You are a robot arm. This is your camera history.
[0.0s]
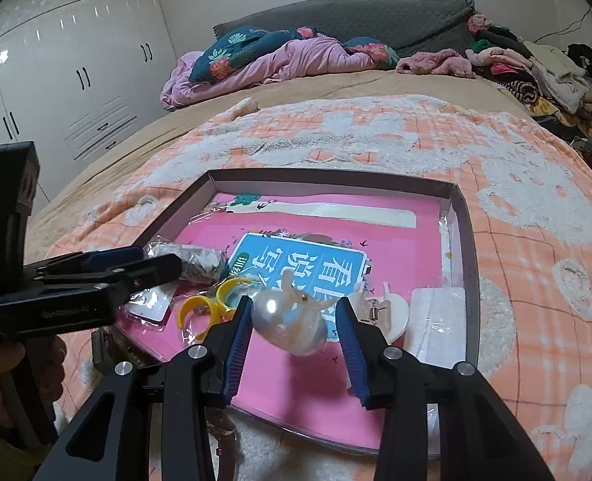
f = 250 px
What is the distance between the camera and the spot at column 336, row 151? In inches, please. 14.5 inches
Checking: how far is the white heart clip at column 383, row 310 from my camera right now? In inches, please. 5.3 inches
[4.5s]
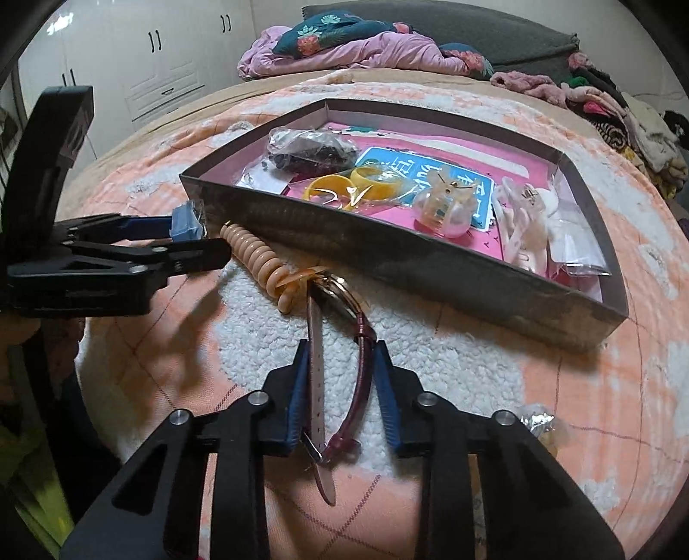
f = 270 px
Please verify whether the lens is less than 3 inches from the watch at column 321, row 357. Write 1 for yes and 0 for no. 0
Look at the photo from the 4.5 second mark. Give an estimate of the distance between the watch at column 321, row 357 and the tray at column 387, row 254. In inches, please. 2.2 inches
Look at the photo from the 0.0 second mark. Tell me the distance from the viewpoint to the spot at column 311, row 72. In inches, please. 45.7 inches
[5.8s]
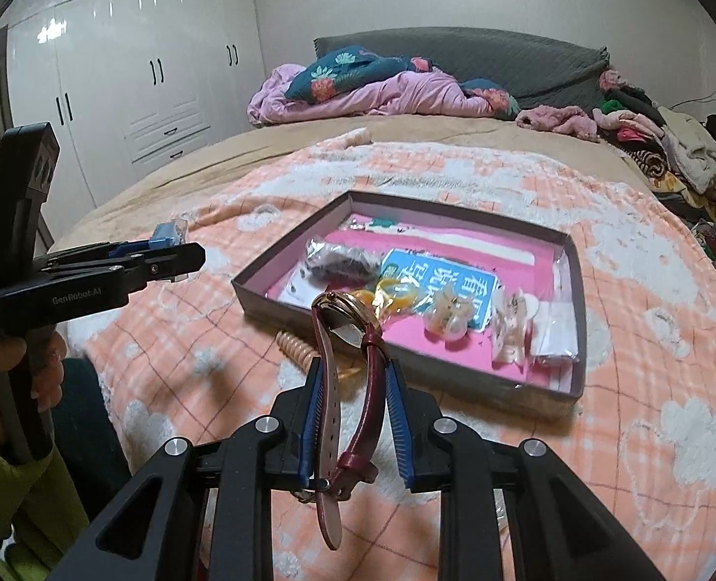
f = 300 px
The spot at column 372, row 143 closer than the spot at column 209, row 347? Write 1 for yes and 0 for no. 0
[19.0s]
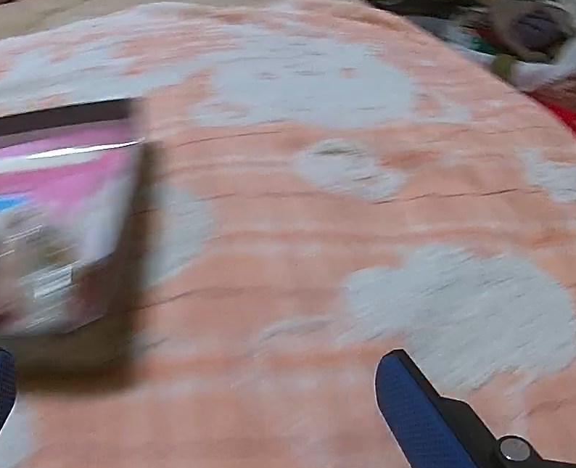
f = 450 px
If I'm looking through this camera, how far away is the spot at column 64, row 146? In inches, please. 12.9 inches
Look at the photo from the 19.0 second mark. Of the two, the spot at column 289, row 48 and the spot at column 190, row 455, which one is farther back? the spot at column 289, row 48
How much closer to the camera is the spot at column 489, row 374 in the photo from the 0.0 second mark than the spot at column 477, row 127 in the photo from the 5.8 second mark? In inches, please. 35.9 inches
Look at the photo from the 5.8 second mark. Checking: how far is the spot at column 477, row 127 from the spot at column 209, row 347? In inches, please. 48.0 inches
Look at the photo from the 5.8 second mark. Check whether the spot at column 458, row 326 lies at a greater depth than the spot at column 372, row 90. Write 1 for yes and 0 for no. 0
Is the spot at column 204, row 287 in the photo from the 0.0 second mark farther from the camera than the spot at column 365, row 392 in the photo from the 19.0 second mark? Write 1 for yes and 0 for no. 1
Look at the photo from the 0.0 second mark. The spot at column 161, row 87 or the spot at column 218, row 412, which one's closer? the spot at column 218, row 412
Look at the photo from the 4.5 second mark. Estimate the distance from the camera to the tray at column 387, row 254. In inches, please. 4.8 inches
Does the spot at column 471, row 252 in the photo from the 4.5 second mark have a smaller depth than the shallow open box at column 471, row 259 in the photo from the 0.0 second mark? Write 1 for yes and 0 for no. 1
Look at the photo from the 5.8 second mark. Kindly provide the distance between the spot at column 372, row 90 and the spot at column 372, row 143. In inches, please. 29.8 inches
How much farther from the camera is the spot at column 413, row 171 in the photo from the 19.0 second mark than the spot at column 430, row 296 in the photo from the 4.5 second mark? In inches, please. 7.0 inches
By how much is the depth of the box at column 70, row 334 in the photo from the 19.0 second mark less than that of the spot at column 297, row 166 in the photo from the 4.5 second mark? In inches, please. 1.5 inches
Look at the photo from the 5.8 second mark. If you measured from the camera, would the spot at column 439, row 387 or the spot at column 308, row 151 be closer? the spot at column 439, row 387
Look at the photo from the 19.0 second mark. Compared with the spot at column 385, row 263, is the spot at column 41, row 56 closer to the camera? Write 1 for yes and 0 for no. 0
